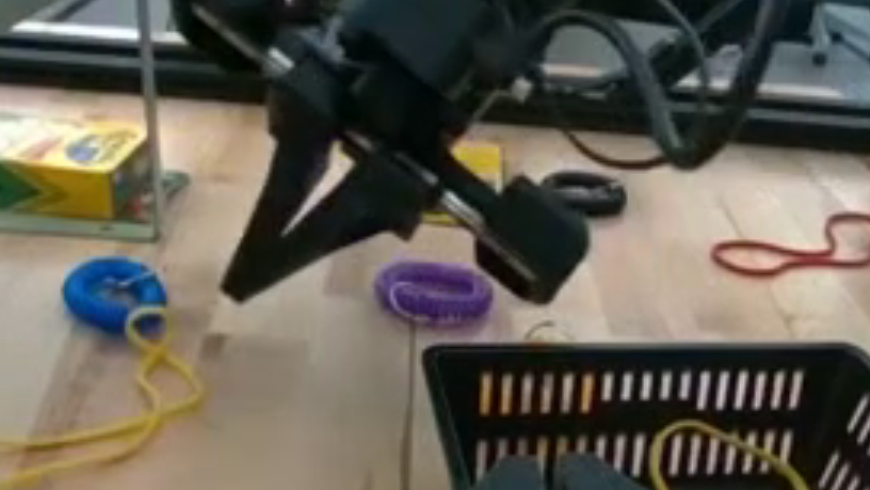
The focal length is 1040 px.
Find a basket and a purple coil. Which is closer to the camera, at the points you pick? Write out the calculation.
Basket: at (743, 385), depth ~ 36.7 cm
Purple coil: at (436, 296), depth ~ 47.8 cm
Comparison: 36.7 < 47.8
Closer to the camera: basket
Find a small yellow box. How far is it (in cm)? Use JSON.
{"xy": [59, 168], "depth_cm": 52.9}
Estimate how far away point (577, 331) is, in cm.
47.8
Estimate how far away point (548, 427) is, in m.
0.353
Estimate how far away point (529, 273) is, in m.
0.399
